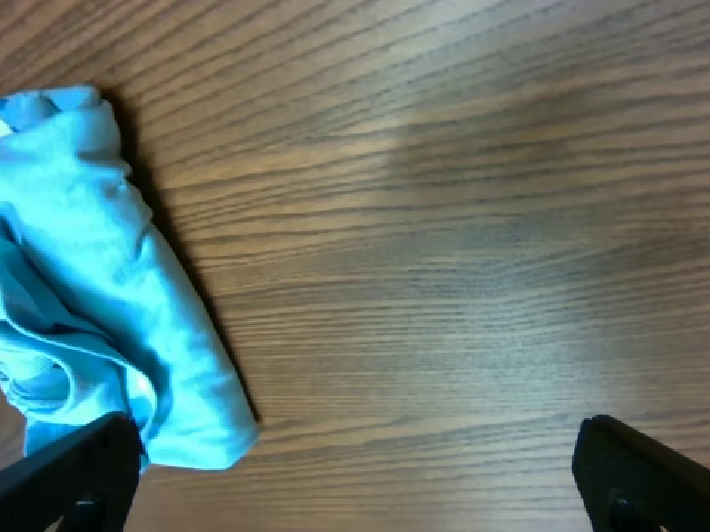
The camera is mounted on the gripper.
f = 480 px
Input: L/R offset to the fabric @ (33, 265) from the tips?
Output: Left by 16.5 centimetres.
Input: How far in the gripper's pointing direction does the fabric lie beyond the fingertips?
Output: ~14.6 centimetres.
